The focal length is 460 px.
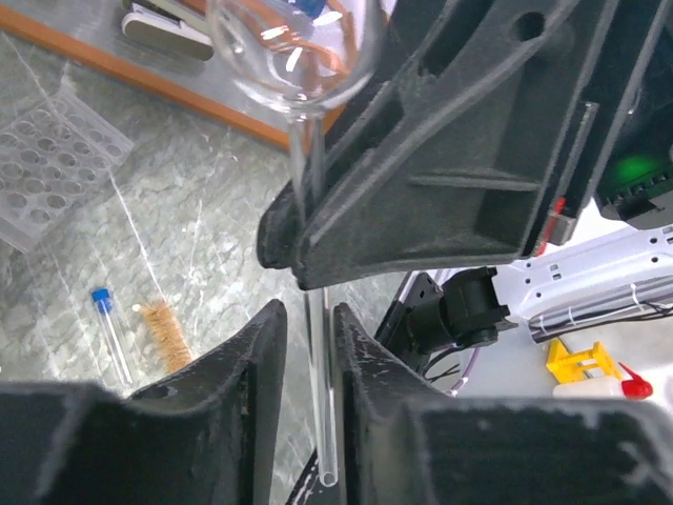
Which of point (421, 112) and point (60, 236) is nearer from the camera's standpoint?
point (421, 112)

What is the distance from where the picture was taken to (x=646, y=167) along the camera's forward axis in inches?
8.65

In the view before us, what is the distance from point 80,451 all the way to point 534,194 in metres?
0.131

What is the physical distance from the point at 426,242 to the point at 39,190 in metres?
0.381

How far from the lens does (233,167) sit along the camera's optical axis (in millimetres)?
539

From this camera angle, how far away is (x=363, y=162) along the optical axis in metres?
0.103

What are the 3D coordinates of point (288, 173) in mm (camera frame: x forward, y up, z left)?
(598, 104, 63)

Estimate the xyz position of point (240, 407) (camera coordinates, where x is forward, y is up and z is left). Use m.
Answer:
(0.071, -0.024, 0.015)

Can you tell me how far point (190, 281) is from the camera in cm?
44.2

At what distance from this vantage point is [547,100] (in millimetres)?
126

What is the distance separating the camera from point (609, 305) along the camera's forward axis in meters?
0.758

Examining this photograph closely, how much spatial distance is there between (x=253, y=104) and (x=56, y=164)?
0.276 meters

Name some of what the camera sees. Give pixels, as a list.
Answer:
- clear tube rack (29, 168)
- long thin stem (324, 401)

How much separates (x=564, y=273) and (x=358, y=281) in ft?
0.799

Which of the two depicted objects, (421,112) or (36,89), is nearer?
(421,112)

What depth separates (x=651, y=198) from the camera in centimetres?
22.3

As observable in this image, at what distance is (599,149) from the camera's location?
0.136 metres

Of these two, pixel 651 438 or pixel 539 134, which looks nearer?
pixel 651 438
